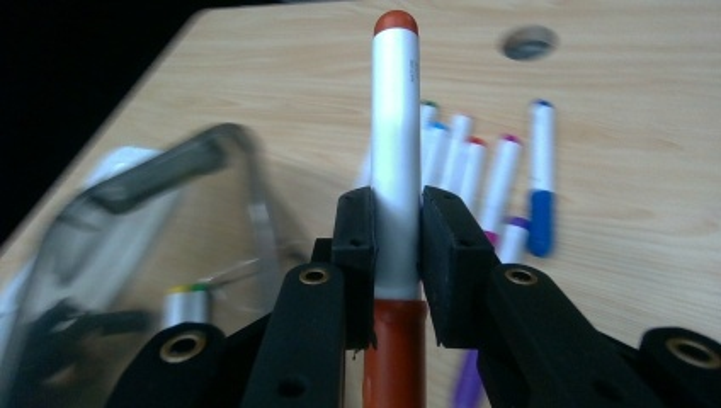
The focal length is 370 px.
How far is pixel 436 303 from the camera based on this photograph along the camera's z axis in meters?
0.084

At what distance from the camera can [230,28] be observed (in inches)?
22.71

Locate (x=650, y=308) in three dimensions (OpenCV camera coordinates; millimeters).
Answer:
(173, 63, 218)

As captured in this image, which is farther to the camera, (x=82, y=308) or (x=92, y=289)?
(x=92, y=289)

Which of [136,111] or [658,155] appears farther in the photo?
[136,111]

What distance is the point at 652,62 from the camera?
0.298m

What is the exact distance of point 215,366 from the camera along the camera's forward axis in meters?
0.055

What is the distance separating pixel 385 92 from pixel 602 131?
0.824 feet

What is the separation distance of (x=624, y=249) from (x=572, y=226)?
0.033 meters

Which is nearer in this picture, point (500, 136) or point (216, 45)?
point (500, 136)

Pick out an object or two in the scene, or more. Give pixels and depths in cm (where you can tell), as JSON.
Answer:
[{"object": "clear plastic tub", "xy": [170, 182]}, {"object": "white red-capped marker", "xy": [395, 145], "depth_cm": 10.2}]

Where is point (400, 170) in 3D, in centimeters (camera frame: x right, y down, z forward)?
(1.1, -0.9, 10.0)

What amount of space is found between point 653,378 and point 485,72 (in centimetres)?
34.2

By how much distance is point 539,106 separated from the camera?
0.298 m

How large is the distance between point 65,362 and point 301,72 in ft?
1.196

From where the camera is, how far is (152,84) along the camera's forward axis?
56.9 centimetres

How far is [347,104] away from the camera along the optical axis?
39.5 centimetres

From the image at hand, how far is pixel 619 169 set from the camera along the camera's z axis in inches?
10.40
